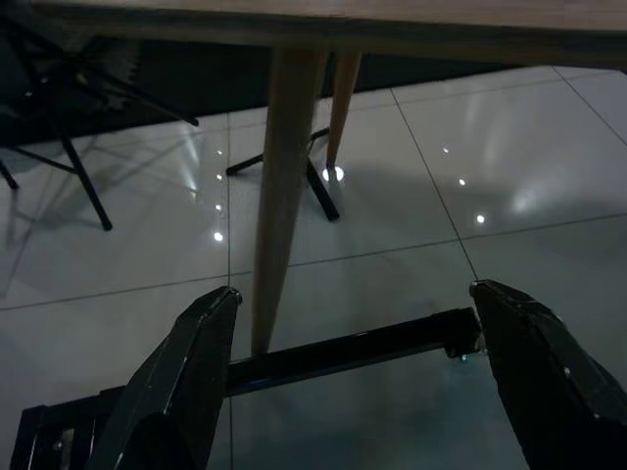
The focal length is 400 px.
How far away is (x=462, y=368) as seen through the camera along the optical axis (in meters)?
0.792

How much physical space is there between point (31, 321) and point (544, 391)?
1081 millimetres

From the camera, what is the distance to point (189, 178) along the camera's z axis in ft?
3.687

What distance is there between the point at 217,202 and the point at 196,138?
275 millimetres

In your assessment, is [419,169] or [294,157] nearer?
[294,157]

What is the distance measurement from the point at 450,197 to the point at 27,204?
113.6cm

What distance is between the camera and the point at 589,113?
115.1 centimetres

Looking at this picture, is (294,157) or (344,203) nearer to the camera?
(294,157)

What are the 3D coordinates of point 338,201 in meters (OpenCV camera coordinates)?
(0.052, -0.097, 1.025)

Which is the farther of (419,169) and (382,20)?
(419,169)

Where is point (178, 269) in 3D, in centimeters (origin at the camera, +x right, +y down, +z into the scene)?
(-33.2, 7.3, 95.4)

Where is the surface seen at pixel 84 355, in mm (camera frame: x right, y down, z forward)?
(-494, 246, 843)

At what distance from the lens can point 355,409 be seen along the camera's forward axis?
777mm

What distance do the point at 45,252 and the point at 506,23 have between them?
1.136 metres

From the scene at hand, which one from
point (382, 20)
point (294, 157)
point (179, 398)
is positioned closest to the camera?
point (179, 398)

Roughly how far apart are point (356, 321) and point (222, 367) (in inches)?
30.23

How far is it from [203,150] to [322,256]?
1.726 ft

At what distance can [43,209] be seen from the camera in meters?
1.081

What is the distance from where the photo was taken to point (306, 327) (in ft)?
2.775

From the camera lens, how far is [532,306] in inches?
3.60

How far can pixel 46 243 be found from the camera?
1.015 metres

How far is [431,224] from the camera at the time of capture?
0.962m

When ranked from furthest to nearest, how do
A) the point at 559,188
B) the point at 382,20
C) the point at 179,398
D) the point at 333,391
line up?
the point at 559,188 → the point at 333,391 → the point at 382,20 → the point at 179,398
